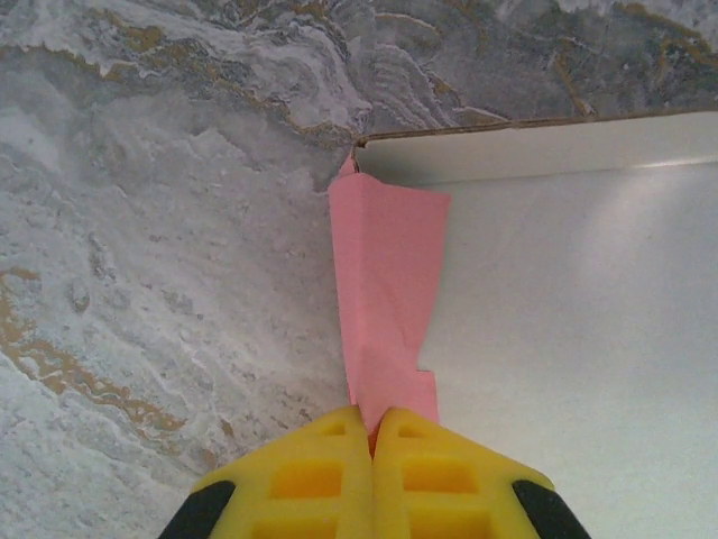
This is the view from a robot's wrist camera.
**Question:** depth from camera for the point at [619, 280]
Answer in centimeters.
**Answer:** 10.6 centimeters.

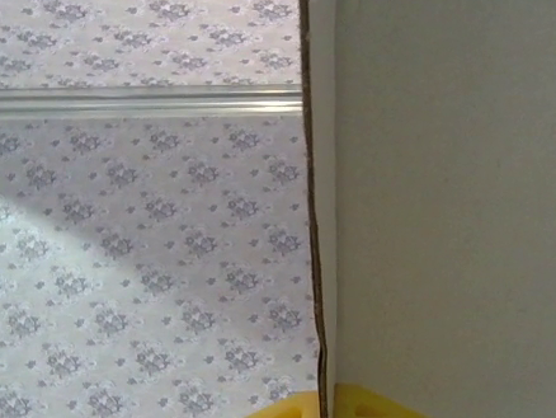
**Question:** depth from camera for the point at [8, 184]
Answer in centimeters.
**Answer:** 83.1 centimeters.

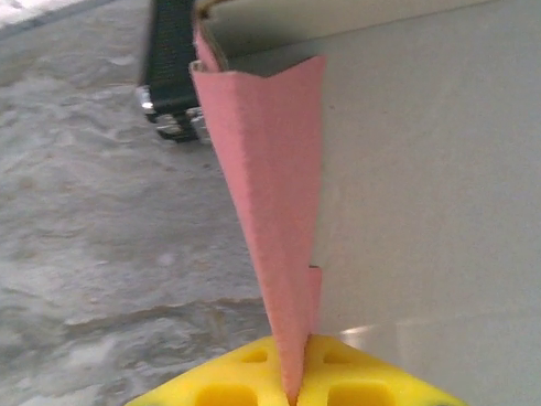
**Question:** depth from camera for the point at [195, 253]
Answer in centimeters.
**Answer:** 33.1 centimeters.

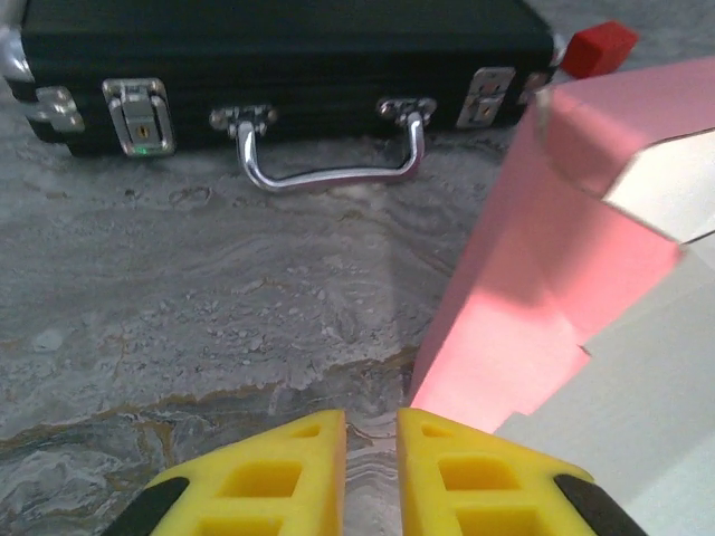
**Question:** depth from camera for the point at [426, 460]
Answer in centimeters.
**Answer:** 6.8 centimeters.

